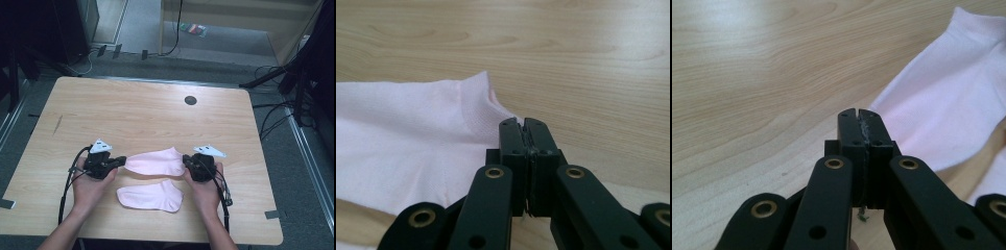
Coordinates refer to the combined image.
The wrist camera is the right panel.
In camera coordinates, the sock at pixel 958,94 has a depth of 18.7 centimetres.
In camera coordinates, the surface at 1002,30 has a depth of 18.6 centimetres.
In camera coordinates, the surface at 985,118 has a depth of 18.0 centimetres.
